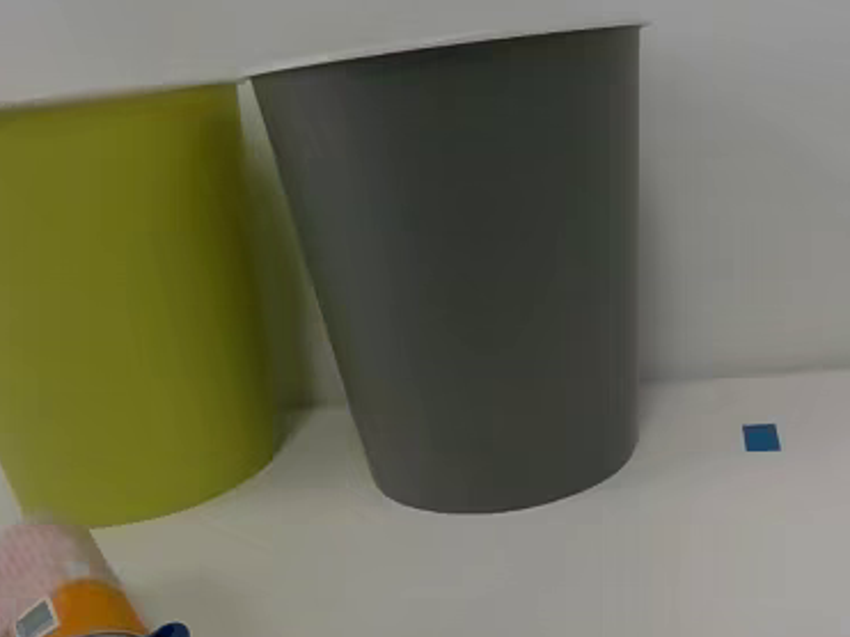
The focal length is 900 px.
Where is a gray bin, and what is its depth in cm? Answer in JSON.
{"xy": [470, 276], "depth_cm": 41.4}
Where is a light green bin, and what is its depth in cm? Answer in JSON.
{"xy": [122, 305], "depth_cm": 46.4}
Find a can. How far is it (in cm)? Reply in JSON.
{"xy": [42, 610], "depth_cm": 32.3}
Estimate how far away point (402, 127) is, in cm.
38.2
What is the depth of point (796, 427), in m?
0.52
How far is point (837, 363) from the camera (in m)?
0.60
